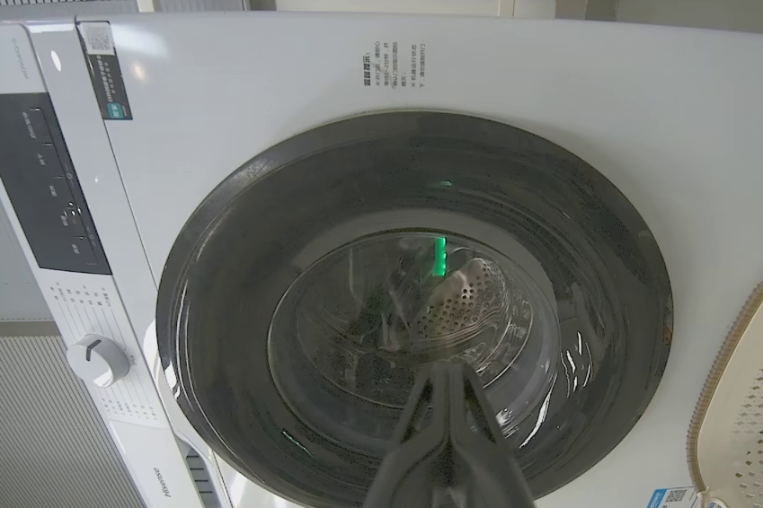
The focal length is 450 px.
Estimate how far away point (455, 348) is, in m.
0.50
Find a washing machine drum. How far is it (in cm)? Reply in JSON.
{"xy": [430, 210], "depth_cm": 35.1}
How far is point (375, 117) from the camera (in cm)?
31.3
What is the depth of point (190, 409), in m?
0.42
